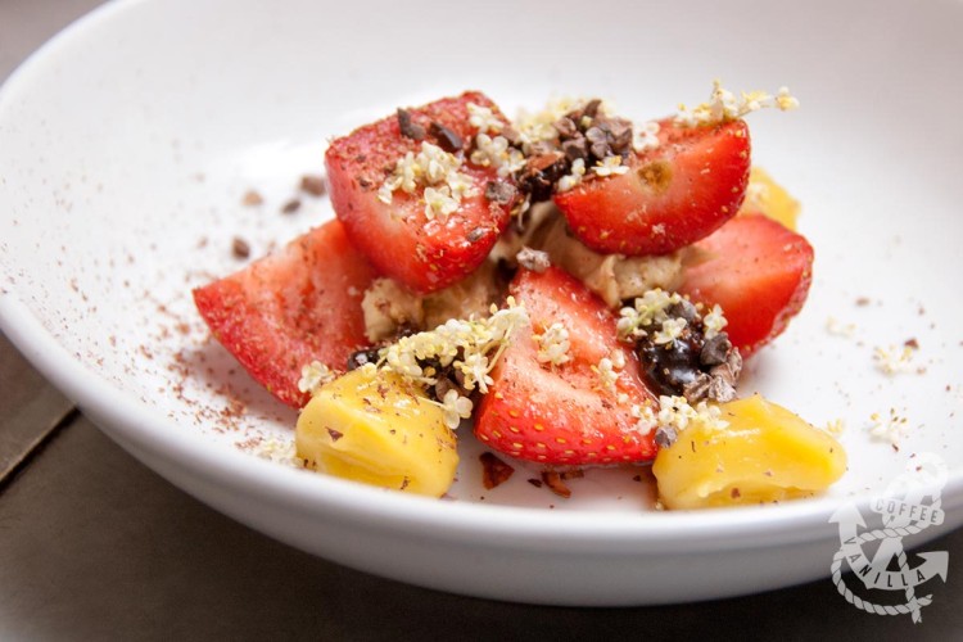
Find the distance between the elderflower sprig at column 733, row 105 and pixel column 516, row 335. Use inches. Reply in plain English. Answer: roughly 2.1 inches
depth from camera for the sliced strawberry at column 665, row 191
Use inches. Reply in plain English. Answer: Looks like 10.9 inches.
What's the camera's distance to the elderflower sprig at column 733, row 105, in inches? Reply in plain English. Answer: Depth: 10.9 inches.
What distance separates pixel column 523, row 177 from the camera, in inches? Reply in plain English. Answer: It's 11.1 inches away.
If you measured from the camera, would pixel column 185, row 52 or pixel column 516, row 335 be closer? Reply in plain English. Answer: The nearer one is pixel column 516, row 335.
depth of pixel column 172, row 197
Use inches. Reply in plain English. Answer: The depth is 13.1 inches.
